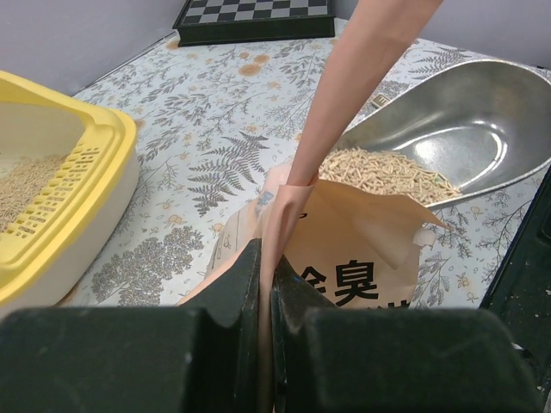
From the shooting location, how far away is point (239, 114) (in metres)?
0.529

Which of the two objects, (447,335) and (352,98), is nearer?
(447,335)

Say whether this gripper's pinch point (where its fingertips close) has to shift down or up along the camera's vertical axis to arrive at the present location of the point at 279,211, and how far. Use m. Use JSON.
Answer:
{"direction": "up", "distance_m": 0.018}

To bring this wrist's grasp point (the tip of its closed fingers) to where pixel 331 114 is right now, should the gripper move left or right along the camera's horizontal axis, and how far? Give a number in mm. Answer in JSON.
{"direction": "right", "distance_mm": 18}

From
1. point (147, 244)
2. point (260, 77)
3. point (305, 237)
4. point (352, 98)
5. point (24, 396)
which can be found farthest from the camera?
point (260, 77)

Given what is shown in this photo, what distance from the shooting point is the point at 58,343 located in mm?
32

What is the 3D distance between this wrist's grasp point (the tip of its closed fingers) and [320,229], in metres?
0.026

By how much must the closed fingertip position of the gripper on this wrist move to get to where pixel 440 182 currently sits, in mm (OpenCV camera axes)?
(107, -34, 57)

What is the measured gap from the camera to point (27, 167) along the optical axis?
49.4cm

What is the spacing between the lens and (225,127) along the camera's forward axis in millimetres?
513

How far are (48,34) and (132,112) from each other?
0.676 feet

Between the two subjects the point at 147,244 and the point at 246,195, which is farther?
the point at 246,195

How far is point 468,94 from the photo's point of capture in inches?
8.11

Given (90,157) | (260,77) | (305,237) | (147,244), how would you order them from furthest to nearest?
(260,77)
(147,244)
(90,157)
(305,237)

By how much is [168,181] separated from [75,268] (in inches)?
6.31

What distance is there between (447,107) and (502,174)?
0.053 metres

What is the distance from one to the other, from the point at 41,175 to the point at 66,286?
207 mm

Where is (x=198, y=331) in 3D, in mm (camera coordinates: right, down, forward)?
(-8, 14, 40)

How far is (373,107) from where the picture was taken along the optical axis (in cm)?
50.5

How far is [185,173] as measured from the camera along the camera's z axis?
0.462 metres

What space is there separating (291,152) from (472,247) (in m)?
0.245

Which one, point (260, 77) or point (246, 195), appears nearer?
point (246, 195)

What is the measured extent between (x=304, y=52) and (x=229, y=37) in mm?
158

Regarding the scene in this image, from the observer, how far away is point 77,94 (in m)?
0.617

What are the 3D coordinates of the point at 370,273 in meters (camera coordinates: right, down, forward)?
(0.050, 0.031, 0.166)

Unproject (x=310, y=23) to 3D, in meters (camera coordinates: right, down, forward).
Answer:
(0.079, -0.353, 0.636)

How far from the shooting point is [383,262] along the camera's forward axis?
6.43 inches
